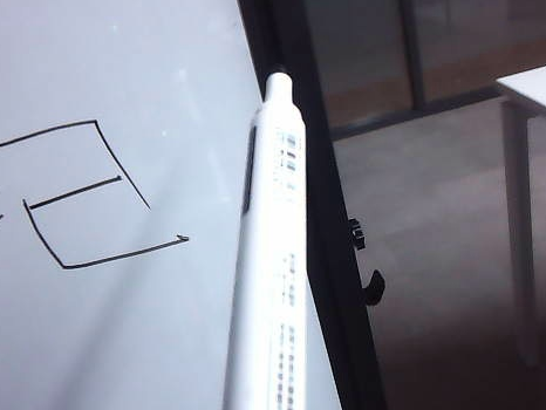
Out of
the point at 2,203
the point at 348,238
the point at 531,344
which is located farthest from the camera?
the point at 531,344

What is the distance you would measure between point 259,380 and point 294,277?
0.078 ft

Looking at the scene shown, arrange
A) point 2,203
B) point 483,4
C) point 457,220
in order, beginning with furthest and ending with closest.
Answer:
point 483,4 → point 457,220 → point 2,203

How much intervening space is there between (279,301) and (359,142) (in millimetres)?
3225

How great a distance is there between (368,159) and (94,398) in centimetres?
267.7

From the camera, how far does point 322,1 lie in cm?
296.9

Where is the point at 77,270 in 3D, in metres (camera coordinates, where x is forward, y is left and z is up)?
(0.371, 0.131, -0.044)

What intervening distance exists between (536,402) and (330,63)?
2.247 metres

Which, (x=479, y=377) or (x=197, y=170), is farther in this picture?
(x=479, y=377)

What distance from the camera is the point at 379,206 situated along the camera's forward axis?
8.027 feet

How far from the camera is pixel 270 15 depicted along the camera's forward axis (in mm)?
314

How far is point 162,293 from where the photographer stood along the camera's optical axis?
0.389m

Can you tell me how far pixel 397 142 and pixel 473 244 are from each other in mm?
1230

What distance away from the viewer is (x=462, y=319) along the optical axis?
1.656 metres

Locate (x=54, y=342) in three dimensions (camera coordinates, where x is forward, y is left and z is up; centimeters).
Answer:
(38.9, 15.3, -9.7)

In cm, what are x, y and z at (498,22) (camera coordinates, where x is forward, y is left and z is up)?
(308.0, -132.4, 107.1)

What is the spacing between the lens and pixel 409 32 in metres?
3.074

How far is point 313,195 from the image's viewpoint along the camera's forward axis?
363mm

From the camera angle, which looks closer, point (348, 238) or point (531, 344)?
point (348, 238)

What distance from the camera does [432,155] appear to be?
2.813m

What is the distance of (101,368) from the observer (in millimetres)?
404

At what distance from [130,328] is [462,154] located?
8.587ft
